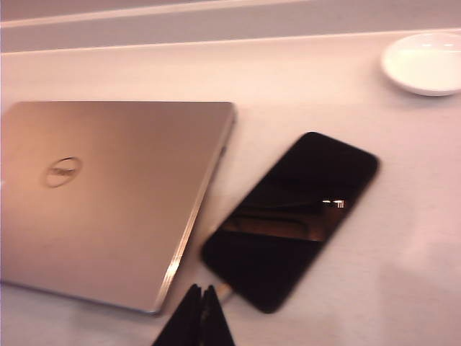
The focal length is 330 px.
> Toward which side of the frame must the small white dish at pixel (423, 61) be moved to get to the phone? Say left or right.
Left
> The phone narrower than 0.05 m? (yes/no)
No
> The small white dish at pixel (423, 61) stays where it is. Does the laptop need to be moved left or right to reach it?
Right
> Say whether the phone appears up or down from the laptop in the image.
Down
> When the small white dish at pixel (423, 61) is moved to the phone, is the motion up or down in the image?
Down
